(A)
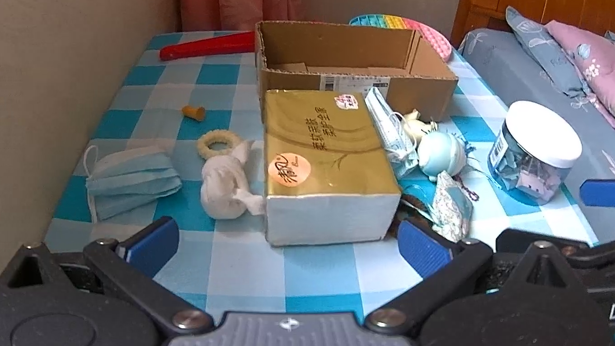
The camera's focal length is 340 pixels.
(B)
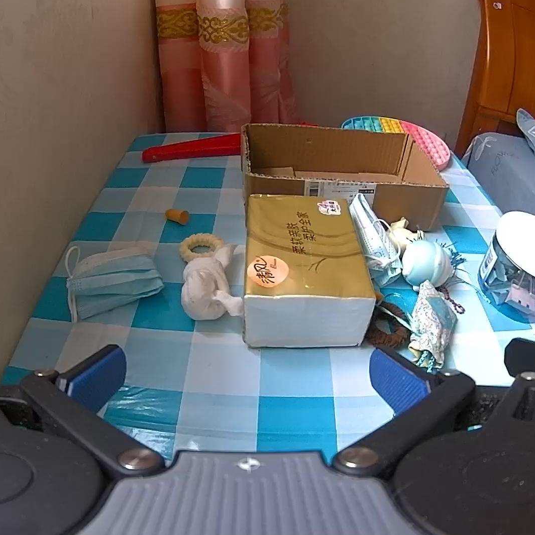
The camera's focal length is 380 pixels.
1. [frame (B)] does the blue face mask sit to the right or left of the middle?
left
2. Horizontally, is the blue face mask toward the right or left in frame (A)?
left
